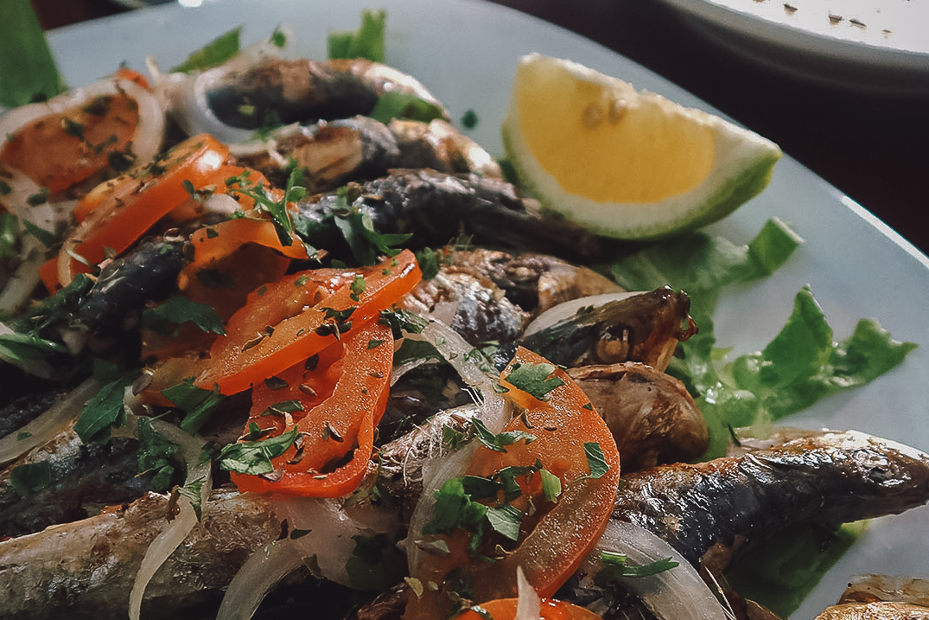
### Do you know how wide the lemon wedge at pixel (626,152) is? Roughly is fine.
4 centimetres

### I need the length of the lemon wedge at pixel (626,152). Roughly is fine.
7 centimetres

